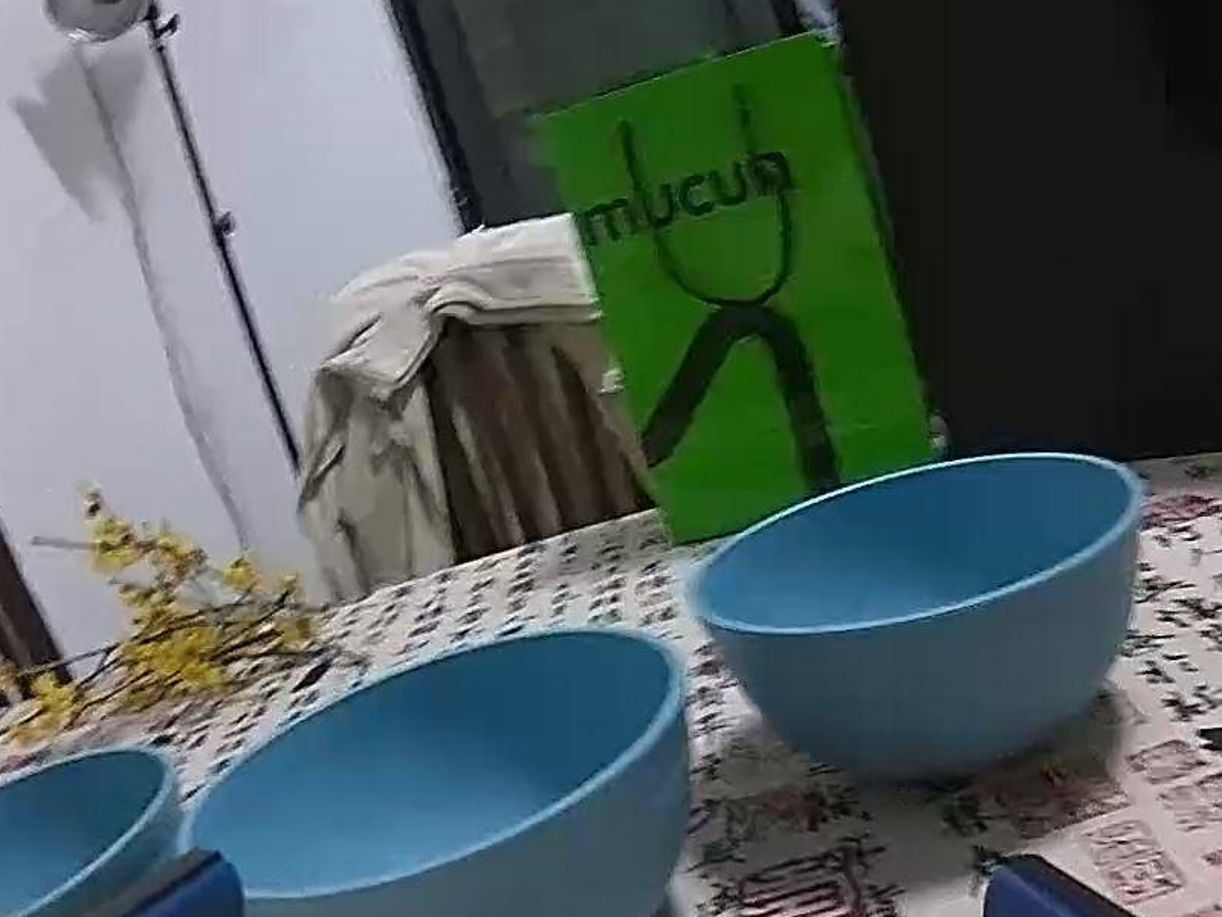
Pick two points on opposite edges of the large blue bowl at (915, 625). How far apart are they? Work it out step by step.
Actual size ≈ 12.1 cm
Edge pixels: (734, 676), (1134, 567)
Size in pixels = sqrt((1134 - 734)^2 + (676 - 567)^2) = 415 px
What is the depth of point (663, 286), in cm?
64.6
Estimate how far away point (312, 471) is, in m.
1.416
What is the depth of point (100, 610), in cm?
157.6
